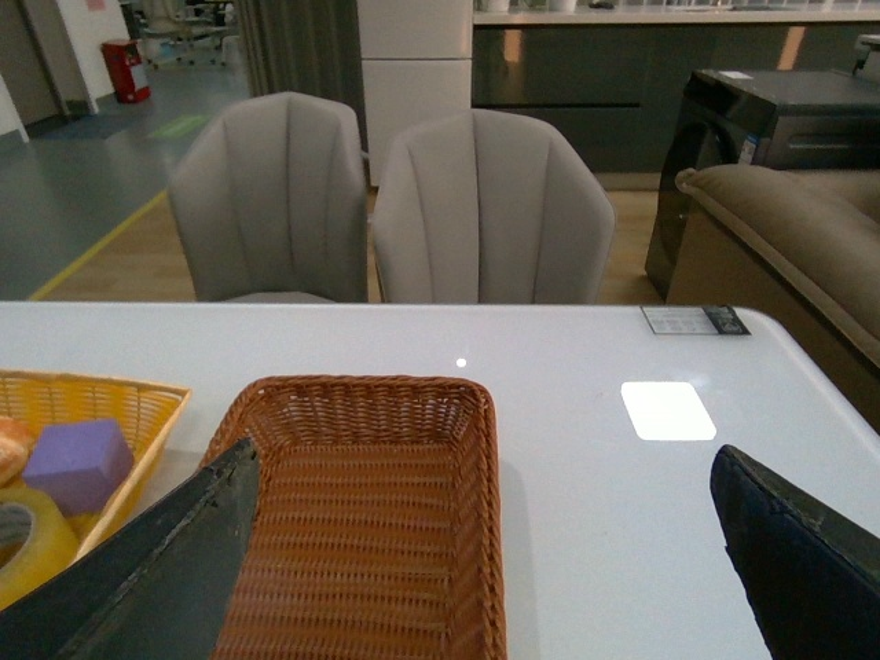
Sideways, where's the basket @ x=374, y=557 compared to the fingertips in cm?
6.3 centimetres left.
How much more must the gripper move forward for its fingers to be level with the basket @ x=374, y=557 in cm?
22.3 centimetres.
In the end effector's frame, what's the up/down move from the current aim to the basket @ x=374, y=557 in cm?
31.4 centimetres down.
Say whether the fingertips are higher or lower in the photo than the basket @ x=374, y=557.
Higher.
